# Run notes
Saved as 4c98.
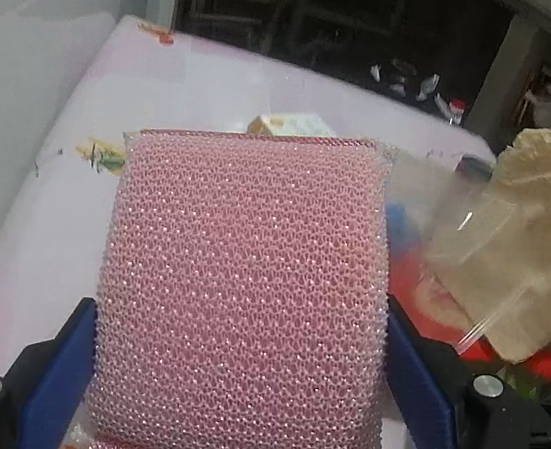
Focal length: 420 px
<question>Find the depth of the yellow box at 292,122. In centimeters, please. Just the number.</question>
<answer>40.7</answer>
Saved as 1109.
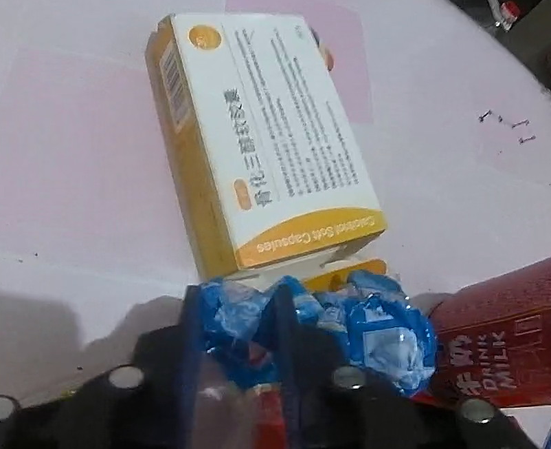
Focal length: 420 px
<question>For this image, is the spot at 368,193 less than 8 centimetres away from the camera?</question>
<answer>Nope.</answer>
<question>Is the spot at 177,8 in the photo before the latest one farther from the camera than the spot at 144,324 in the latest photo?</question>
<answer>Yep.</answer>
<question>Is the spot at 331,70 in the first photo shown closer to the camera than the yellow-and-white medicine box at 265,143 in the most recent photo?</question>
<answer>Nope.</answer>
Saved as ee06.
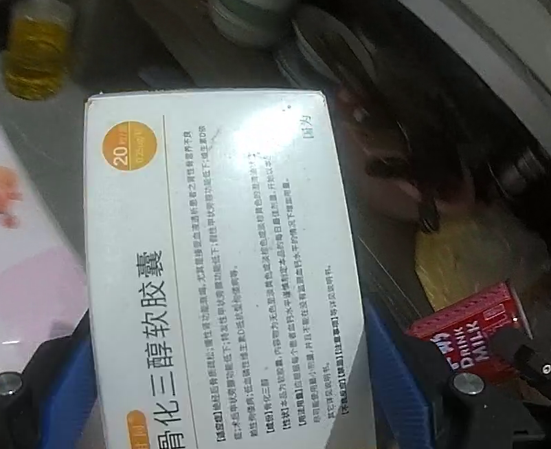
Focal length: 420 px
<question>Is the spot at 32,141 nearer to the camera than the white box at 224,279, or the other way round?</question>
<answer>white box at 224,279</answer>
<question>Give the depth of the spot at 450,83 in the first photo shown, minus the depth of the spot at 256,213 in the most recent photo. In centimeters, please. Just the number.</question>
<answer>130.8</answer>
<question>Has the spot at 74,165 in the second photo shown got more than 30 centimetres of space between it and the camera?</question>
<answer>Nope.</answer>
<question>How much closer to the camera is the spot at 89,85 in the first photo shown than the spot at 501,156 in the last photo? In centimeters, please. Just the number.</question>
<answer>37.3</answer>
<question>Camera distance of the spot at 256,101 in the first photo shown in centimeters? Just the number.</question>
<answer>47.1</answer>
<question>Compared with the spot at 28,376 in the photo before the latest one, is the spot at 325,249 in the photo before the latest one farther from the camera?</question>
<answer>Yep.</answer>
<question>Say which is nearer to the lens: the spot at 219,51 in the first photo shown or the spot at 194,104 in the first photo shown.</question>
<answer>spot at 194,104 in the first photo shown</answer>
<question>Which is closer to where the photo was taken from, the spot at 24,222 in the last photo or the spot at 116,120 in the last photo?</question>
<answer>spot at 116,120 in the last photo</answer>
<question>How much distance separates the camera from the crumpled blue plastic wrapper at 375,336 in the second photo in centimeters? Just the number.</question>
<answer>12.9</answer>
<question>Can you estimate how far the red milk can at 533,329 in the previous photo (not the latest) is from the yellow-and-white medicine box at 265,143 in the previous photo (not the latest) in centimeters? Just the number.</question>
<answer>12.9</answer>
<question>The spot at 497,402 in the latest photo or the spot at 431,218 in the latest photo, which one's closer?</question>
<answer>spot at 497,402 in the latest photo</answer>
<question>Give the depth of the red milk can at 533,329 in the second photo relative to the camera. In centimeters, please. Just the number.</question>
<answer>13.6</answer>
